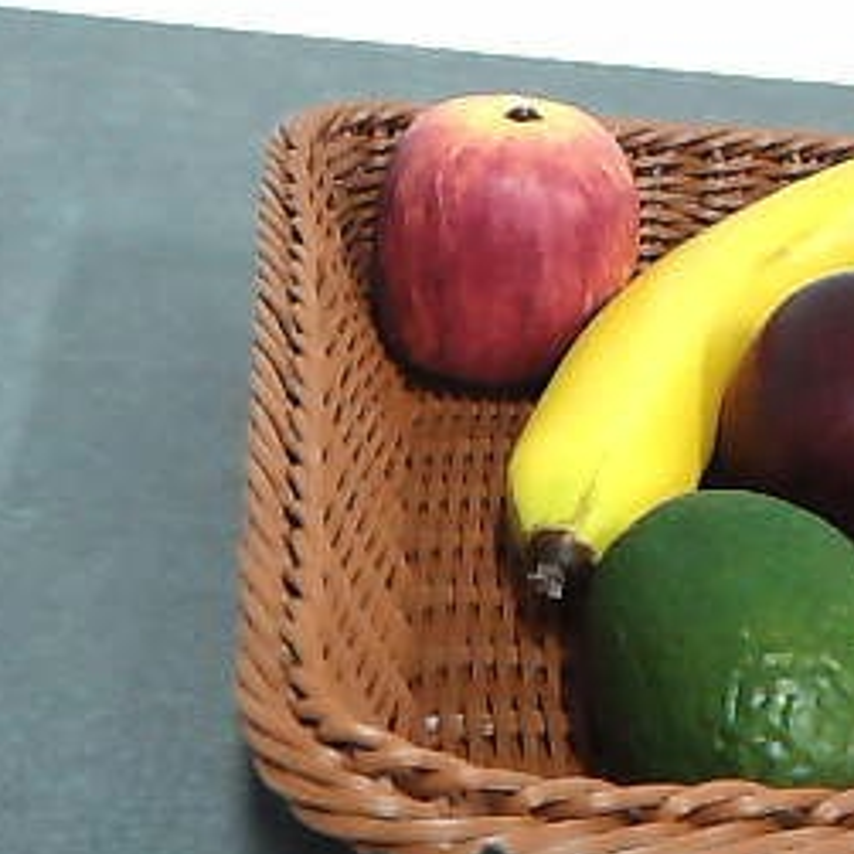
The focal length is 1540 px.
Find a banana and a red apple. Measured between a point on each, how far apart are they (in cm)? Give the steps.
Banana: pixel (719, 321), depth ≈ 37.1 cm
Red apple: pixel (505, 233), depth ≈ 37.9 cm
Difference in the image plane ≈ 5.6 cm
Depth difference = 37.9 − 37.1 = 0.8 cm
Distance = √(difference in the image plane² + depth difference²) = √(5.6² + 0.8²) = 5.7 cm
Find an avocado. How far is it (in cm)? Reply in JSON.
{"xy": [753, 644], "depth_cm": 25.1}
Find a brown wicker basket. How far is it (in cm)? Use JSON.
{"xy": [348, 733], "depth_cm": 21.6}
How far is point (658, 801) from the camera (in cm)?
21.3
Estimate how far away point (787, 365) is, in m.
0.34
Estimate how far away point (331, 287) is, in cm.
37.1
